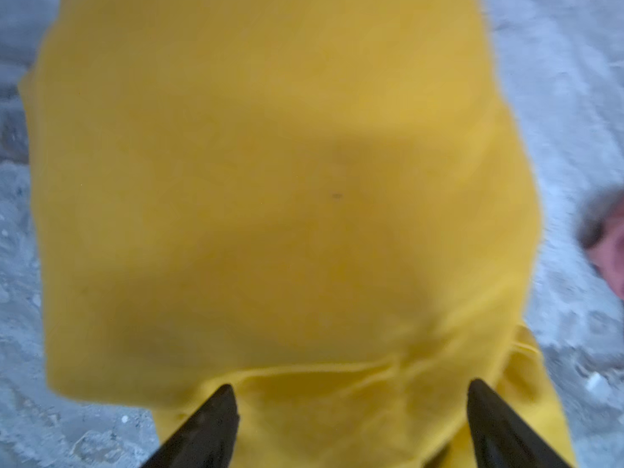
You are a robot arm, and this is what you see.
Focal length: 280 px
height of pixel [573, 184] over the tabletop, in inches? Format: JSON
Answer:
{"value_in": 0.0}
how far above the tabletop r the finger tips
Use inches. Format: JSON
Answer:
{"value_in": 2.6}
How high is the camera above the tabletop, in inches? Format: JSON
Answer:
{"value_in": 6.1}
